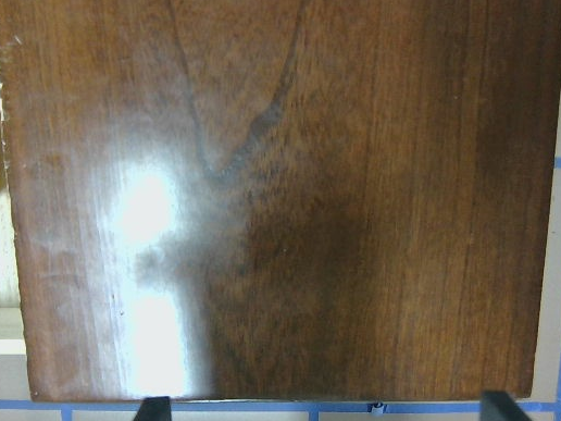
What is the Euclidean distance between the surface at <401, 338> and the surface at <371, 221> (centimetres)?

6.2 cm

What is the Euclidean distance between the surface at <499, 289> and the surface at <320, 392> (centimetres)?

10.2 cm

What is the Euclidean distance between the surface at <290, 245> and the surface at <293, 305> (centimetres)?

3.0 cm

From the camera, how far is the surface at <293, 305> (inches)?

9.7 in

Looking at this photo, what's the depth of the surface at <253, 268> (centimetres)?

24.5 cm

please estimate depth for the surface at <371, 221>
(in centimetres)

24.1 cm

